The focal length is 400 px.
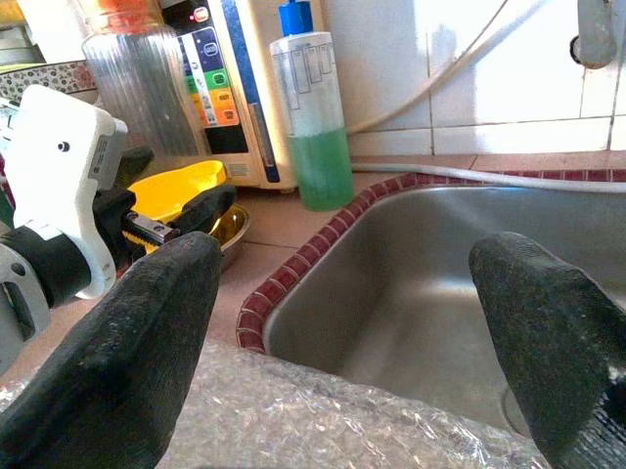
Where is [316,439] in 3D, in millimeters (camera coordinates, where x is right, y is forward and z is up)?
(1, 155, -84)

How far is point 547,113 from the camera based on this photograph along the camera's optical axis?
17.76 inches

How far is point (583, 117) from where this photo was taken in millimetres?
437

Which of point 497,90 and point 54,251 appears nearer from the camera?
point 54,251

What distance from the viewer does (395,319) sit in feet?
1.530

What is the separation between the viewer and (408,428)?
150 millimetres

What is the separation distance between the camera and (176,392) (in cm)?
7.4

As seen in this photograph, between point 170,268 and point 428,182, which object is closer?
point 170,268

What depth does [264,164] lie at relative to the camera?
45.4cm

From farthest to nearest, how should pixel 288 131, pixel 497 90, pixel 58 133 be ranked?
pixel 497 90, pixel 288 131, pixel 58 133

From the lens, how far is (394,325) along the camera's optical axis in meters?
0.460

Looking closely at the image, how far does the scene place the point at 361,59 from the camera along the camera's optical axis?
52.7 centimetres

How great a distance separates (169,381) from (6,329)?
167 millimetres

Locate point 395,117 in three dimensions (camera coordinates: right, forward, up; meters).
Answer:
(0.112, 0.540, 0.152)

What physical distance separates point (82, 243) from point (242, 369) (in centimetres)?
11.1

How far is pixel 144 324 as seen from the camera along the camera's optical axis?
63 mm

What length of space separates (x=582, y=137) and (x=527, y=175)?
0.091m

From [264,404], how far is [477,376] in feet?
0.948

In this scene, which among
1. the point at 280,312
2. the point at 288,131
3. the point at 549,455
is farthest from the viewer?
the point at 288,131

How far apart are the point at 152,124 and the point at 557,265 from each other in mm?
462

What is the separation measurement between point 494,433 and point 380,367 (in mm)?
279

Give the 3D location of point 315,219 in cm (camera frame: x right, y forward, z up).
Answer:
(0.1, 41.8, 1.0)

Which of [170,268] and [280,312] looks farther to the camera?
[280,312]
